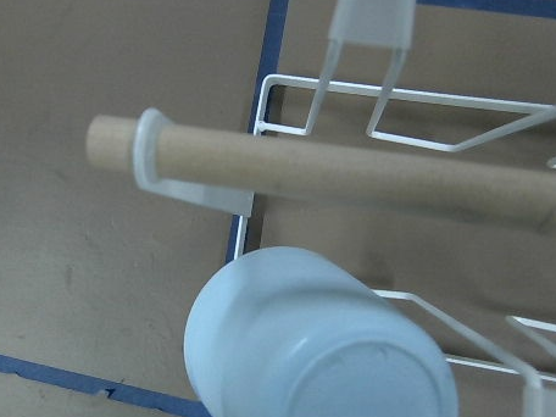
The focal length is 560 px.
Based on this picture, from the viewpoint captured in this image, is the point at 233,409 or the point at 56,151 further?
the point at 56,151

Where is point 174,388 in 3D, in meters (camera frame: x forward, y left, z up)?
(0.304, 0.057, -0.099)

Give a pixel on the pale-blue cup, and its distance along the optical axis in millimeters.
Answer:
(320, 385), 138 millimeters

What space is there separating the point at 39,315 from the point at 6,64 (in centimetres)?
14.9

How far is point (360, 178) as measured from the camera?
0.417 feet

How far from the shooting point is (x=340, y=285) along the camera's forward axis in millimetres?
167

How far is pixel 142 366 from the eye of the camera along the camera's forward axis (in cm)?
30.7

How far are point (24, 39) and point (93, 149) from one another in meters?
0.235

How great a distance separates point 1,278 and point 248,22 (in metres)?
0.204

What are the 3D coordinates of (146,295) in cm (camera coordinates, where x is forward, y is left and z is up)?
(31.0, 7.3, -4.9)

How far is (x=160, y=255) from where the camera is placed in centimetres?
31.0

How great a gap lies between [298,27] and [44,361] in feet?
0.772

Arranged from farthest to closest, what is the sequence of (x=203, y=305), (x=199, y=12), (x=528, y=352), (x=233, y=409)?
(x=199, y=12) > (x=528, y=352) > (x=203, y=305) > (x=233, y=409)

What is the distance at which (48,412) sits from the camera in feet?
1.023

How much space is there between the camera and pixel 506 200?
12.3cm

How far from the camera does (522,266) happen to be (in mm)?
288

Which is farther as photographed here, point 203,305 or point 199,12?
point 199,12

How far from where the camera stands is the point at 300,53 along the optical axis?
0.309 meters
